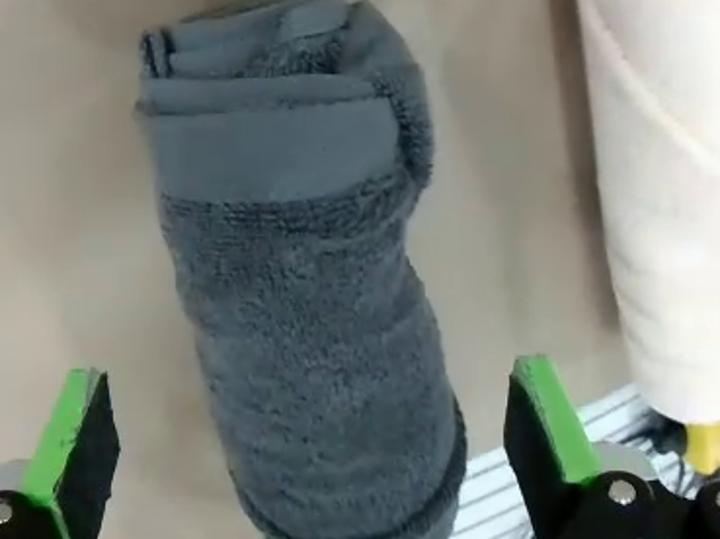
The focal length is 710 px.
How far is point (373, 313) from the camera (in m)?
0.184
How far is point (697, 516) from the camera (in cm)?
8.5
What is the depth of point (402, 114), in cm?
17.1
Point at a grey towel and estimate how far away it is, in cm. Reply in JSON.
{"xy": [297, 329], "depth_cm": 18.2}
